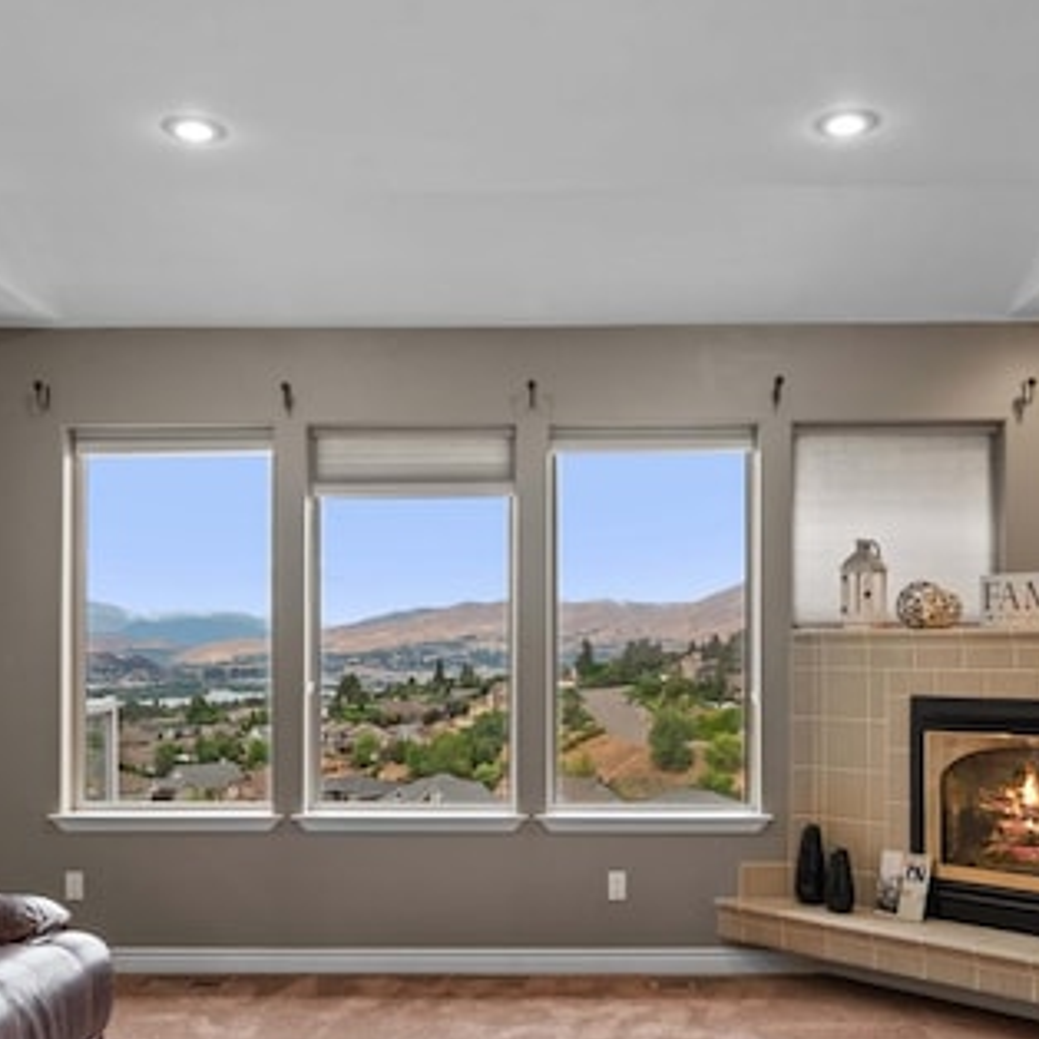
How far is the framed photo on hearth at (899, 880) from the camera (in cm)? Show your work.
Edges: (902, 849), (902, 919)
True span ~ 27.3 cm
Span in pixels = 919 - 849 = 70 px
Focal length ~ 1110 px
Depth = focal length * true span / span in pixels = 1110 * 27.3 / 70 = 432.9 cm
